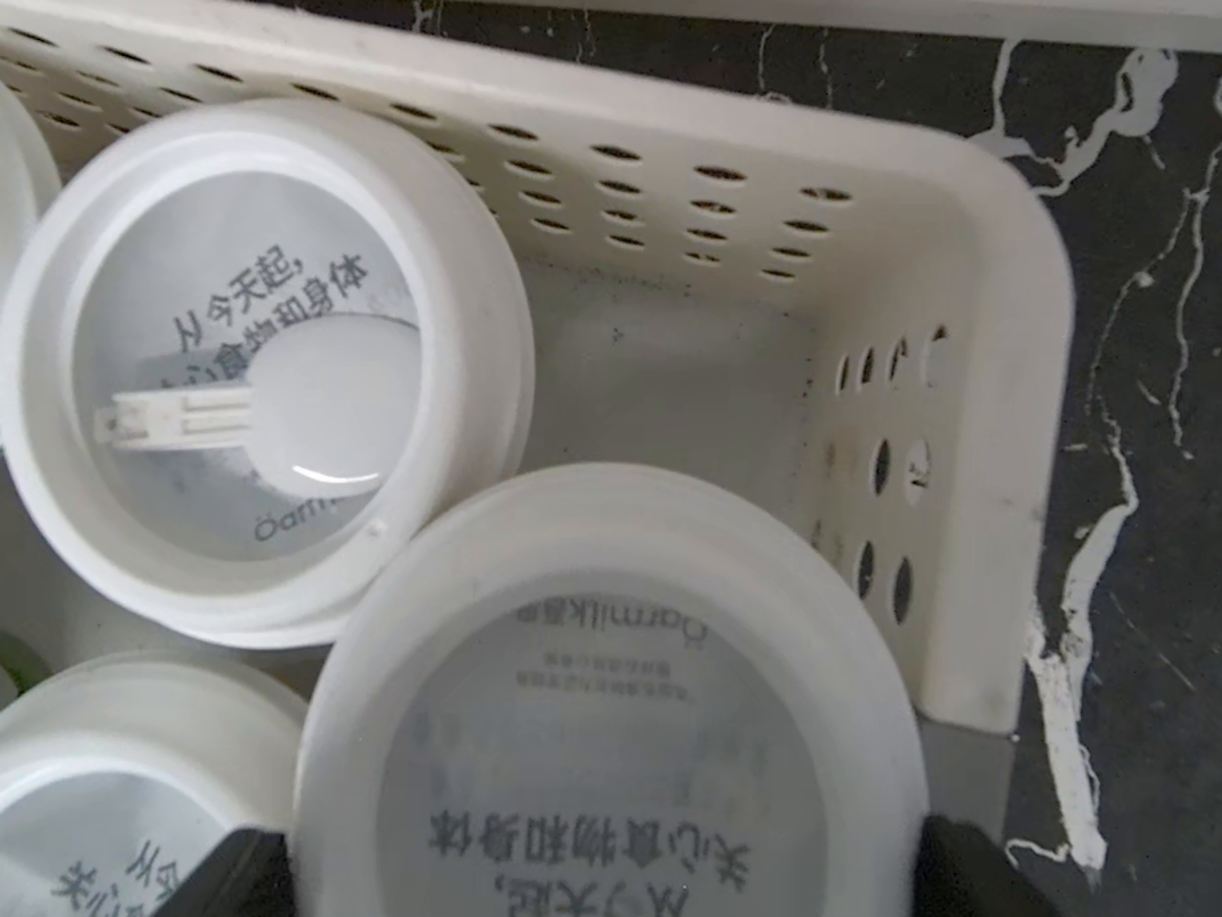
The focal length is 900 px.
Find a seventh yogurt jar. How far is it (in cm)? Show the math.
Pixel: (607, 827)
Edges: (292, 807), (928, 807)
Span in pixels = 928 - 292 = 636 px
Real span: about 5.9 cm
Distance = focal length * real span / span in pixels = 900 * 5.9 / 636 = 8.3 cm
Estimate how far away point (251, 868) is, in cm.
8.7
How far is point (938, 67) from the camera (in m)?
0.192
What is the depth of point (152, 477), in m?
0.122
